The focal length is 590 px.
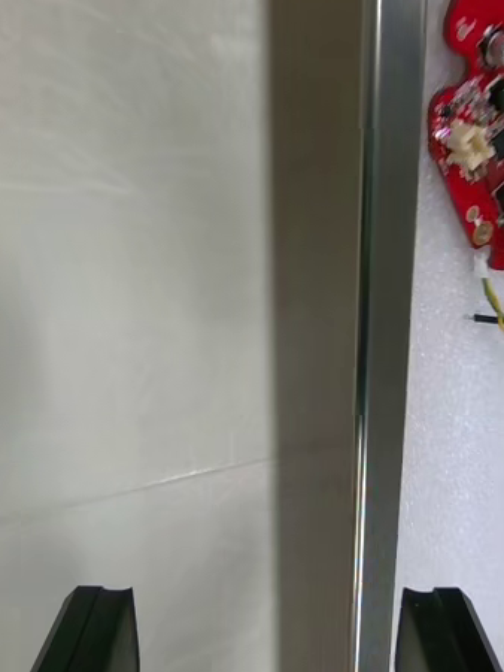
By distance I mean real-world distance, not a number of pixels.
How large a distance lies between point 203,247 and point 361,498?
6.3 centimetres

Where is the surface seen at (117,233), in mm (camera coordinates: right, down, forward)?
(-27, -20, 117)

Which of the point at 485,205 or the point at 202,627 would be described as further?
the point at 202,627

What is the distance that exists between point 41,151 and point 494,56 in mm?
93

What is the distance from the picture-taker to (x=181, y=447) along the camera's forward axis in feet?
0.46

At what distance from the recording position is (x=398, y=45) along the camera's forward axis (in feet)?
0.31

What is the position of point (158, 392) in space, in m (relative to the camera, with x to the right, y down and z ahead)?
(-0.021, 0.012, 0.133)

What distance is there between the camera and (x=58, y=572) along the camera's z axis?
0.14 meters

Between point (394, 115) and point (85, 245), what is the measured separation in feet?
0.21

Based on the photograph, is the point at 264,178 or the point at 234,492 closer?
the point at 264,178

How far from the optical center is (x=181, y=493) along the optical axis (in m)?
0.14

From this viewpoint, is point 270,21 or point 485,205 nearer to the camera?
point 270,21

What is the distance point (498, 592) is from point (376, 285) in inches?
6.07

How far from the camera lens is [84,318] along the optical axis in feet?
0.40

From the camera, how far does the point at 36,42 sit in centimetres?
10.1

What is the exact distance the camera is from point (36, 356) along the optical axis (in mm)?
120

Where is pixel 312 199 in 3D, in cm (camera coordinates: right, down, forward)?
(1.3, -3.1, 13.0)

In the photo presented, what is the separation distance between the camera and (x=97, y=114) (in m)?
0.11

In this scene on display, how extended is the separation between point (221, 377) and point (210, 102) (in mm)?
60

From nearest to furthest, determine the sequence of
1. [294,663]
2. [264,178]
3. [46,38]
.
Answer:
[46,38] < [264,178] < [294,663]

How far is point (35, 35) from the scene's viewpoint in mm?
101

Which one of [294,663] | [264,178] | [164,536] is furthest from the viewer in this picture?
[294,663]

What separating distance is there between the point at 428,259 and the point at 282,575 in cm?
9.5
